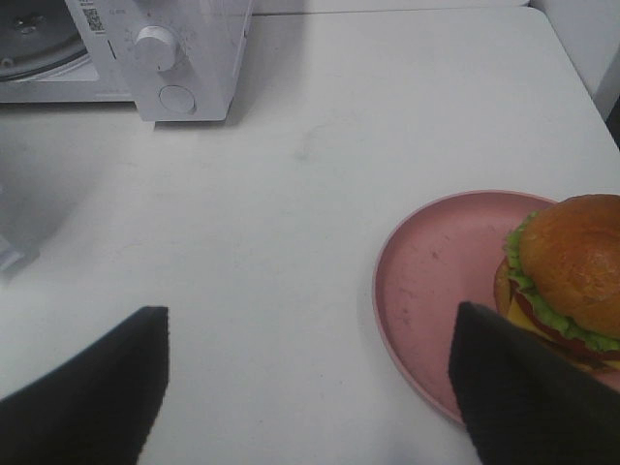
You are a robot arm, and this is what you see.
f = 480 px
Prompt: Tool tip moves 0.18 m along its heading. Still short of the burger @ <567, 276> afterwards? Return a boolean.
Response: false

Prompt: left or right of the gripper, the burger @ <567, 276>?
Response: right

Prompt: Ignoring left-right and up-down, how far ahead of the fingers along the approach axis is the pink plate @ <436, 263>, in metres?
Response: 0.252 m

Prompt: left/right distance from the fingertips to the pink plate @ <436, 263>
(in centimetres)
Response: 10.9 cm to the right

